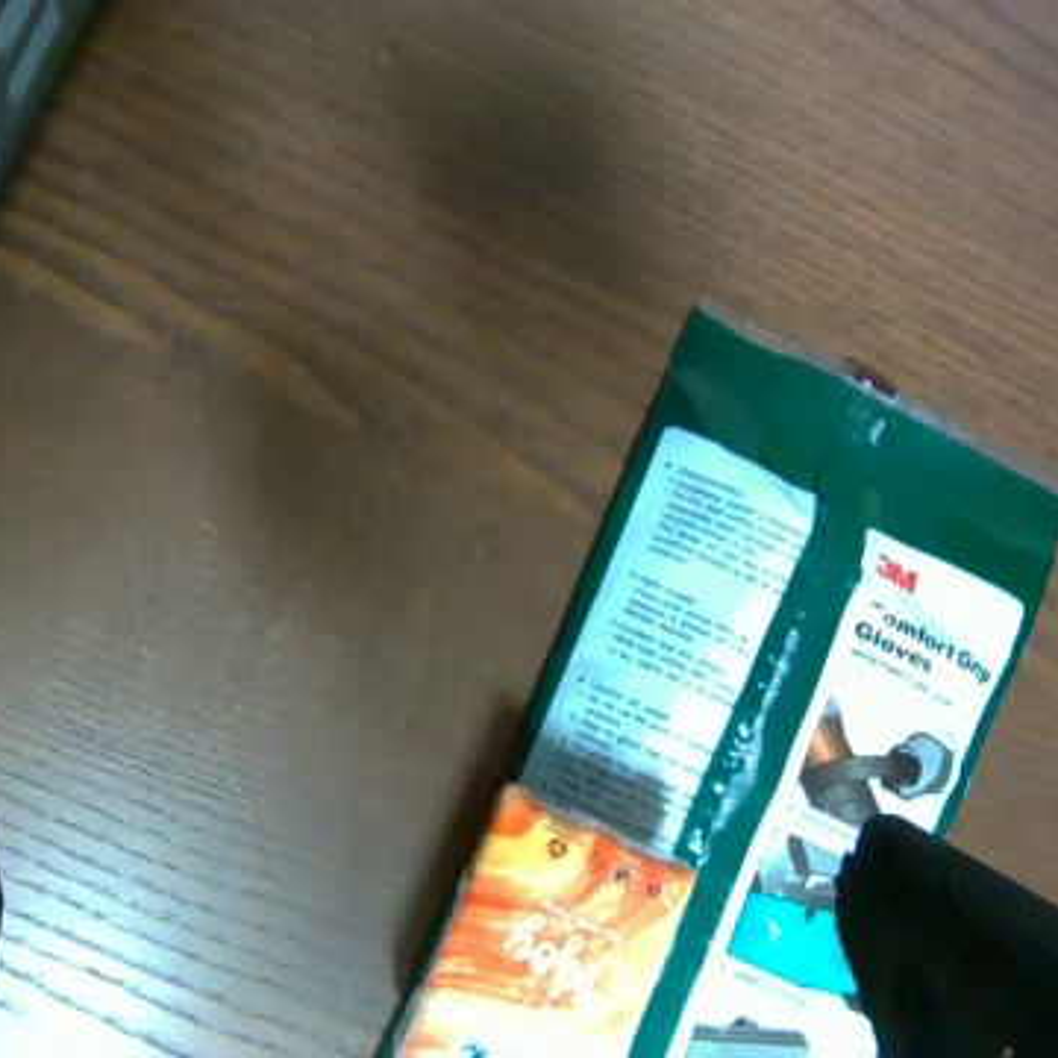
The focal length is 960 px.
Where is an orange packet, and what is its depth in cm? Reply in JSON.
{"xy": [571, 900], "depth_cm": 23.4}
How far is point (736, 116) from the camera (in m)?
0.307
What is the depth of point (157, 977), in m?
0.257
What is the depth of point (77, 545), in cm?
26.4
